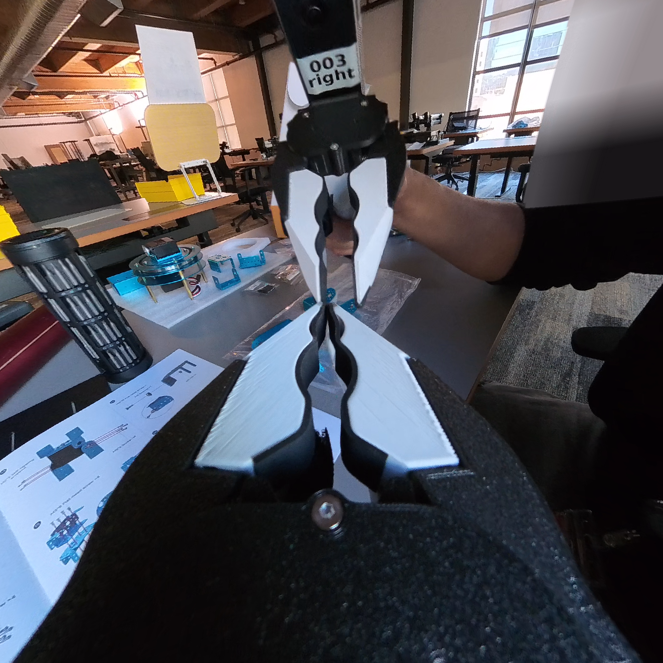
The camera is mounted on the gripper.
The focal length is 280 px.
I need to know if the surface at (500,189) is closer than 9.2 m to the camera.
Yes.
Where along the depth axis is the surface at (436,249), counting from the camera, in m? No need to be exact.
0.37 m.
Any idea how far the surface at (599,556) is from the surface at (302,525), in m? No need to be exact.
0.37 m.
